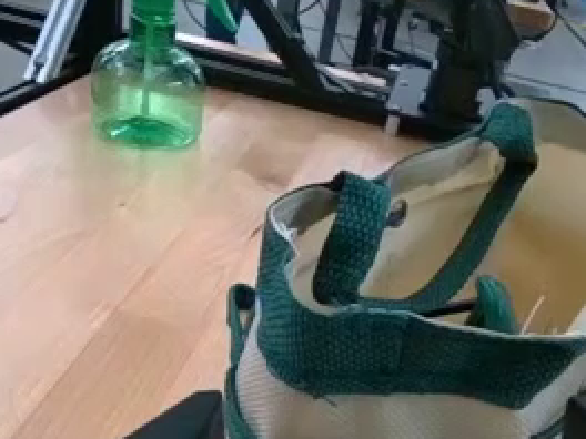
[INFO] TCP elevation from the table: 14 centimetres
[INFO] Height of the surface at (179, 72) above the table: 5 centimetres
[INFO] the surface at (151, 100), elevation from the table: 3 centimetres
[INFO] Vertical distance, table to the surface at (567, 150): 13 centimetres
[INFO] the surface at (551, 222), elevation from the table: 10 centimetres
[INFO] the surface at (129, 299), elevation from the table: 0 centimetres
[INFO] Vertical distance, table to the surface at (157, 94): 4 centimetres
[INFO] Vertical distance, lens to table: 21 centimetres
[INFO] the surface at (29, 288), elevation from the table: 0 centimetres
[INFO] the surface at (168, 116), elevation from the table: 2 centimetres
